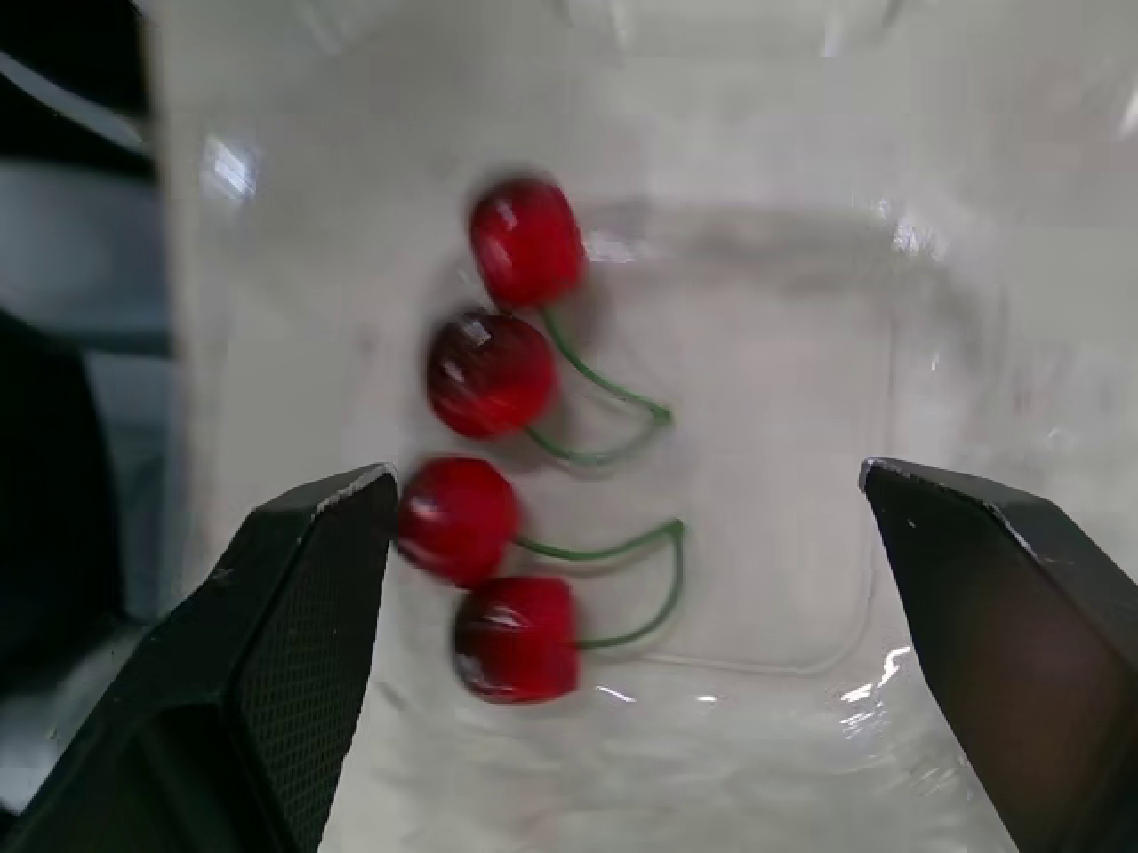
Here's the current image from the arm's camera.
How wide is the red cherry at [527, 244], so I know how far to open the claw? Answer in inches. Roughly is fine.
1
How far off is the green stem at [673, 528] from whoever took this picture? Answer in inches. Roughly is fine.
7
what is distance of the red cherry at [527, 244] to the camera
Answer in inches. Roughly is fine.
6
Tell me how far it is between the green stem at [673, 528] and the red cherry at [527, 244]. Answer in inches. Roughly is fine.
3
